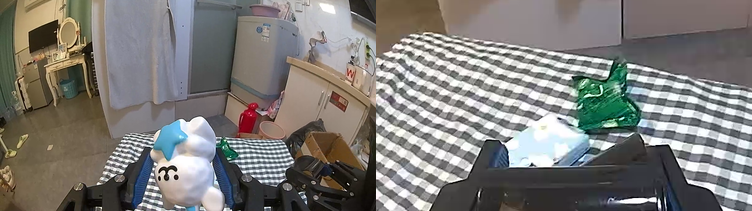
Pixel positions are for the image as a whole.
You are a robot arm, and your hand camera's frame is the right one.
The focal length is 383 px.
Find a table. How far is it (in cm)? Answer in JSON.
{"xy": [381, 133], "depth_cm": 37.1}
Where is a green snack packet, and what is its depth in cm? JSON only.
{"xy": [606, 96], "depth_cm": 36.9}
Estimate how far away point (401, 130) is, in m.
0.375
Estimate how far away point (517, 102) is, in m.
0.404
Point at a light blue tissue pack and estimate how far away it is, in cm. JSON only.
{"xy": [547, 142], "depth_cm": 32.9}
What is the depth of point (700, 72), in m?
1.221
